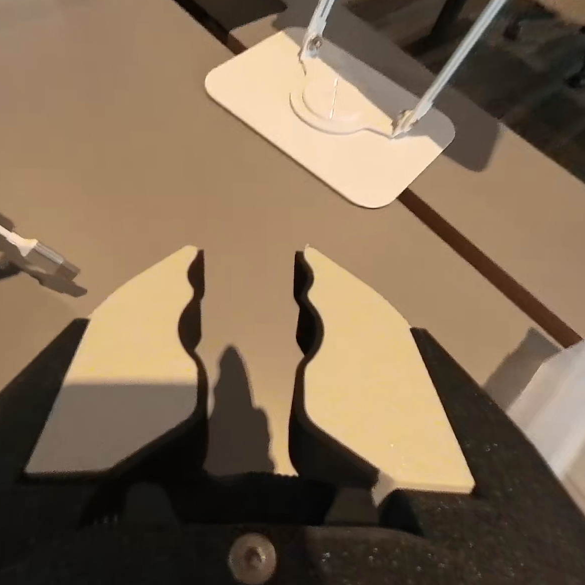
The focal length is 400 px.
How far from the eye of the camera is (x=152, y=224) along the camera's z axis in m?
0.312

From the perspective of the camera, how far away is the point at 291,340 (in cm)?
29.6

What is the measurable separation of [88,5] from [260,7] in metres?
0.197

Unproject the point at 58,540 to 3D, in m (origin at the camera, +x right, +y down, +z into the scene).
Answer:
(-0.032, 0.033, 0.052)

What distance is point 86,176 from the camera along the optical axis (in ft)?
1.042

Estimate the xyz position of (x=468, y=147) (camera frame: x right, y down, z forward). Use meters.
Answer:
(0.173, -0.149, 0.424)

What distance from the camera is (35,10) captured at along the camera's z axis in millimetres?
391

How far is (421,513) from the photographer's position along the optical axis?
0.064 metres

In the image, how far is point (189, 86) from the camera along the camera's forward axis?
38.7 centimetres

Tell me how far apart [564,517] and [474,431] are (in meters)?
0.016

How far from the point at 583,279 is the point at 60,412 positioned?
421 mm

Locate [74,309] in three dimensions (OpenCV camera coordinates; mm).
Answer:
(-157, 11, 270)

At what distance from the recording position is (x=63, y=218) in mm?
297

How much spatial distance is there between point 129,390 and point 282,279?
244mm

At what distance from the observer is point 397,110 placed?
0.422m

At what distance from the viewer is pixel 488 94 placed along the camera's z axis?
1.789 metres
